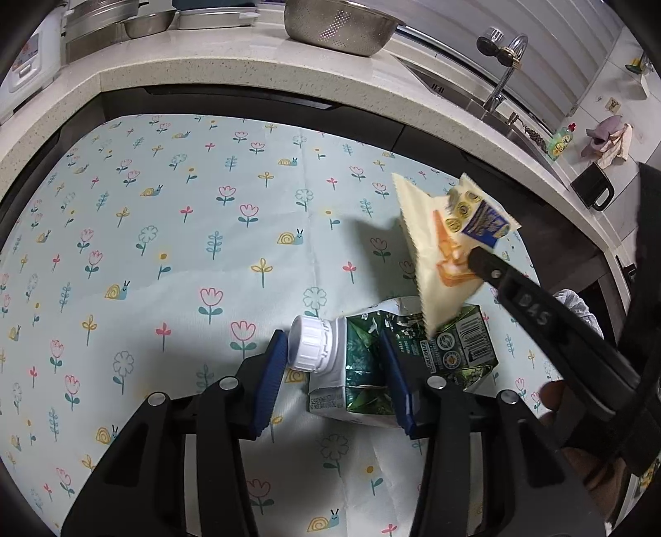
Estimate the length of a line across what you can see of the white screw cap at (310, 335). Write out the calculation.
Physical span: about 2.7 cm
Edges: (310, 371), (311, 316)
Apparent span = sqrt((311 - 310)^2 + (371 - 316)^2) = 55 px
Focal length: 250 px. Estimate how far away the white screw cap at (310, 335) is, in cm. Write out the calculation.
Distance from the camera = focal length * physical span / apparent span = 250 * 2.7 / 55 = 12.3 cm
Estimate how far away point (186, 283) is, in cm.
14.7
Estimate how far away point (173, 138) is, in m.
0.218
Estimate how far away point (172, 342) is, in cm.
12.5
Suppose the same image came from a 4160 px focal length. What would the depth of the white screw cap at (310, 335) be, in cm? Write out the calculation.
Distance from the camera = focal length * physical span / apparent span = 4160 * 2.7 / 55 = 204.2 cm
